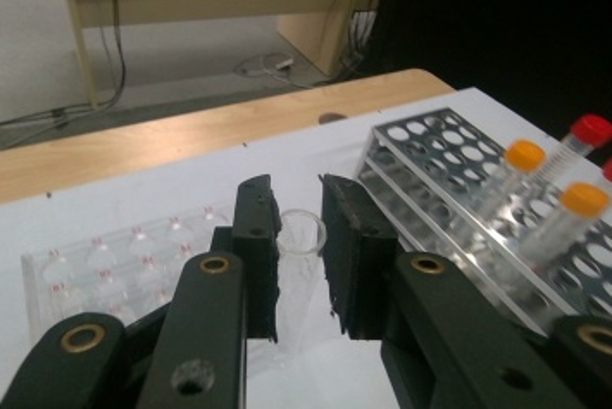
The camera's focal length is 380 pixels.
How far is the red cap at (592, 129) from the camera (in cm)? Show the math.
True size ≈ 2.2 cm
Edge pixels: (580, 117), (604, 142)
Size in pixels = √((604 - 580)² + (142 - 117)²) = 35 px
Distance = focal length · true size / size in pixels = 380 · 2.2 / 35 = 23.9 cm
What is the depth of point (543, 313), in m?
0.254
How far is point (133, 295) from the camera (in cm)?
20.4
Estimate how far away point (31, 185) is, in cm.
36.8
